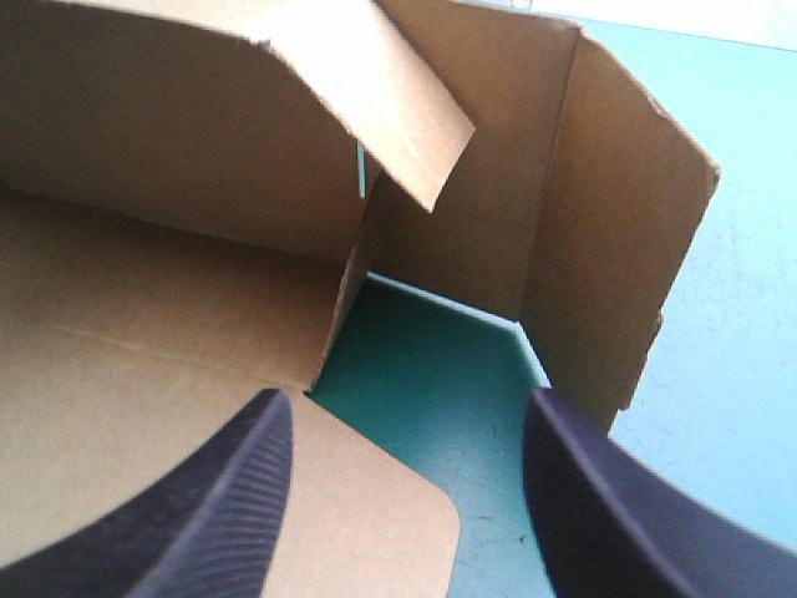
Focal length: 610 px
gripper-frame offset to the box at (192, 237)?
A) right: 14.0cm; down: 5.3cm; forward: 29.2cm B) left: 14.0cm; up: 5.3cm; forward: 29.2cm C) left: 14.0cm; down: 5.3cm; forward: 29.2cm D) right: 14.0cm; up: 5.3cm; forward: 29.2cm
C
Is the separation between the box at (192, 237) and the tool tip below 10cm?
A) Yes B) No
B
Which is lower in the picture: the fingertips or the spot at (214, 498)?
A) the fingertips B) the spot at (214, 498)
B
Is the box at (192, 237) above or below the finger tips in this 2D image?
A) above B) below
A
